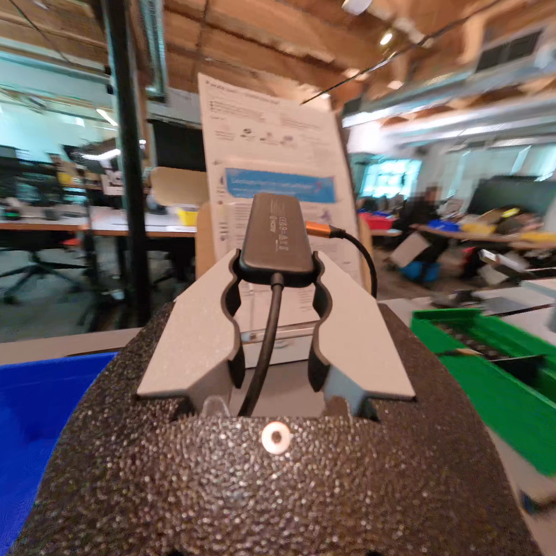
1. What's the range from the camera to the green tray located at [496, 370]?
Approx. 14.1 inches
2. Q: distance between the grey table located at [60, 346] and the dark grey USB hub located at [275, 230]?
Approx. 20.5 inches
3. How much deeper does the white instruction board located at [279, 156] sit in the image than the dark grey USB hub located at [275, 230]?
Approx. 11.2 inches
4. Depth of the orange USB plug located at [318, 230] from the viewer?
Approx. 6.5 inches
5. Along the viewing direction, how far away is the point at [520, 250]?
Approx. 147.3 inches
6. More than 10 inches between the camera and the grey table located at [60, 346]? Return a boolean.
True
